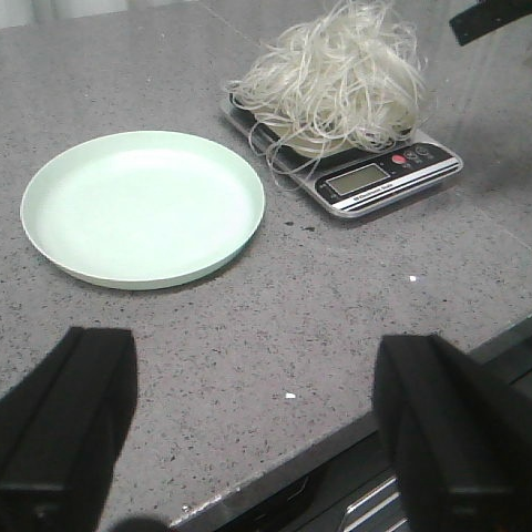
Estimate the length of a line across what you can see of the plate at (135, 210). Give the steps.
Real span ≈ 17.8 cm
Edges: (20, 210), (263, 210)
Apparent span = 263 − 20 = 243 px
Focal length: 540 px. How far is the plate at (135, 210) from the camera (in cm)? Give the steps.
Depth = focal length × real span / apparent span = 540 × 17.8 / 243 = 39.6 cm
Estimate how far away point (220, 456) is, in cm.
29.6
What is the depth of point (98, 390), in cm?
9.0
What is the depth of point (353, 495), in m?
0.499
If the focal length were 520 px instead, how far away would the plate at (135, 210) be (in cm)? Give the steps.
Depth = focal length × real span / apparent span = 520 × 17.8 / 243 = 38.1 cm
